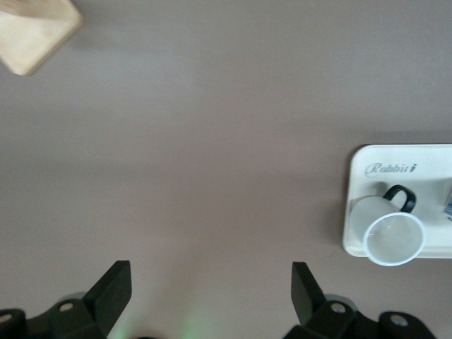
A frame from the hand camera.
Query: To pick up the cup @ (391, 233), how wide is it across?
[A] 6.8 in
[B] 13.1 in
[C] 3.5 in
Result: [C]
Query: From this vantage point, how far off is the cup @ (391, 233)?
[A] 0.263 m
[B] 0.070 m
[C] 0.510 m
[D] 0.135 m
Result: [C]
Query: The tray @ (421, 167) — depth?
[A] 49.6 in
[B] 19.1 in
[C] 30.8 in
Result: [B]
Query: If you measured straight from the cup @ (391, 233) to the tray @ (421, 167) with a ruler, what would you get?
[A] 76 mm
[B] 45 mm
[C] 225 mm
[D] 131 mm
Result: [D]
